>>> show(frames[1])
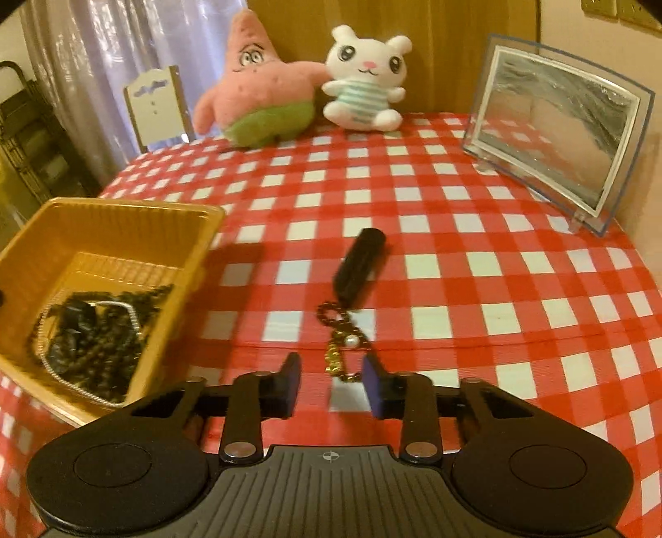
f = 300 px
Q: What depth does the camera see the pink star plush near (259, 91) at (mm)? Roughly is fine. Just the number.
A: 380
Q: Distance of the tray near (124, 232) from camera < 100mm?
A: No.
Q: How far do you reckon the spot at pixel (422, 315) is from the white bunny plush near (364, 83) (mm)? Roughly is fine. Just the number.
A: 358
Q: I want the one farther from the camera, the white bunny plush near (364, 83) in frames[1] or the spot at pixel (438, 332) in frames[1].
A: white bunny plush near (364, 83) in frames[1]
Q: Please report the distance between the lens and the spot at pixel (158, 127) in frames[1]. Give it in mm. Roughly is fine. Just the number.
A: 1252
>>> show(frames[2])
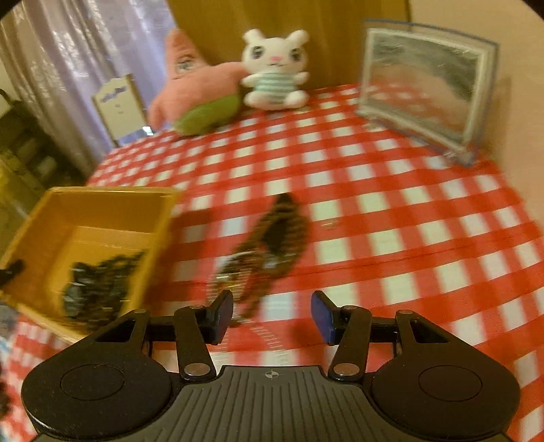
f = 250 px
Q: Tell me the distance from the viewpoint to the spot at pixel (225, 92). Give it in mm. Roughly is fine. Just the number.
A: 443
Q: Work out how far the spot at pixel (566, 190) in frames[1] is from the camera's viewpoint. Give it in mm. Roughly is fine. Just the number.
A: 249
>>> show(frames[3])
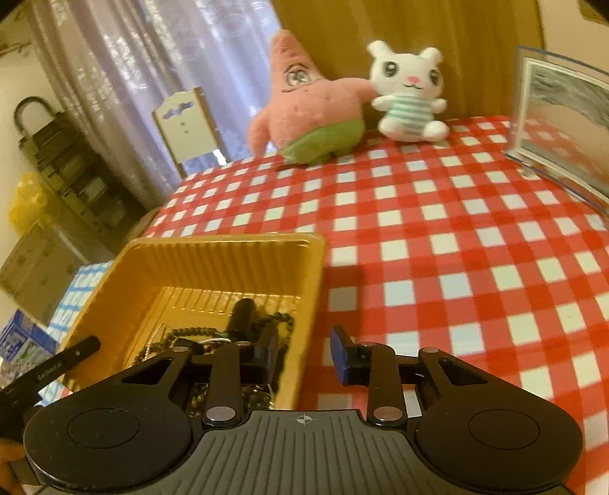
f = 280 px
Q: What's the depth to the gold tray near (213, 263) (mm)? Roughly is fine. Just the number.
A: 303
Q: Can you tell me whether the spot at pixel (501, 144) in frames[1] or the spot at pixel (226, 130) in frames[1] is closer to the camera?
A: spot at pixel (501, 144) in frames[1]
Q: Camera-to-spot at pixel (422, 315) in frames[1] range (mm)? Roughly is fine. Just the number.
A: 220
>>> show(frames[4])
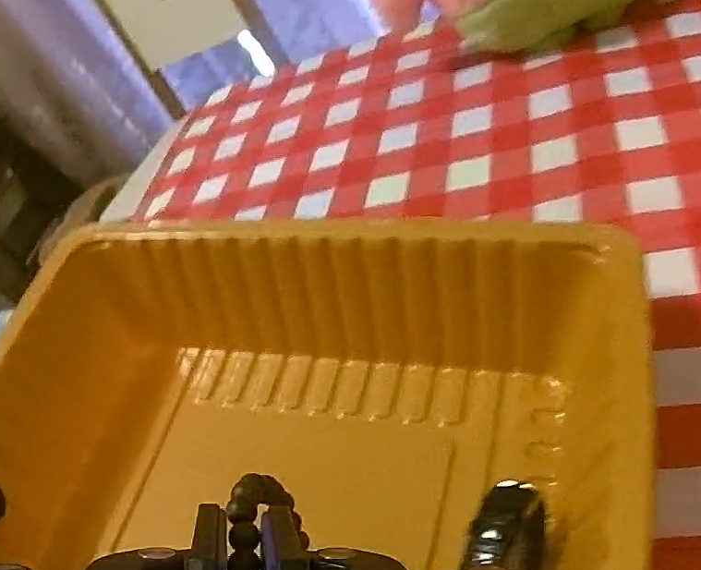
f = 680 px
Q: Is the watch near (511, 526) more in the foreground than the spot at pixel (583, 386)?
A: Yes.
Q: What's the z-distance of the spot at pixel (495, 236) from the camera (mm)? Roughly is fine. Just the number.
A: 271
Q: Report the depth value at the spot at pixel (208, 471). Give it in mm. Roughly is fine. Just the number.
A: 304
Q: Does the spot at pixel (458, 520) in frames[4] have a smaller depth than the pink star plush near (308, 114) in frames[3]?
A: Yes.
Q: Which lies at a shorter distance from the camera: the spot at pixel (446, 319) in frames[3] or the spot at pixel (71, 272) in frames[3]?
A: spot at pixel (446, 319) in frames[3]
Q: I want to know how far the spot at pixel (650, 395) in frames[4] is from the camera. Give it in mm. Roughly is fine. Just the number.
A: 208
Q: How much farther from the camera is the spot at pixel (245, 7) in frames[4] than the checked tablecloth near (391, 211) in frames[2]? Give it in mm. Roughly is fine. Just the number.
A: 1180
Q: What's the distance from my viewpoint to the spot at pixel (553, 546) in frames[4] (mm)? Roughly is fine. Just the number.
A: 238
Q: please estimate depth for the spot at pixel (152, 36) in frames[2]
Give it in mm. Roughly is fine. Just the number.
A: 977
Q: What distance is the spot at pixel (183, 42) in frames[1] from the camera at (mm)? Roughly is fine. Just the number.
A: 997
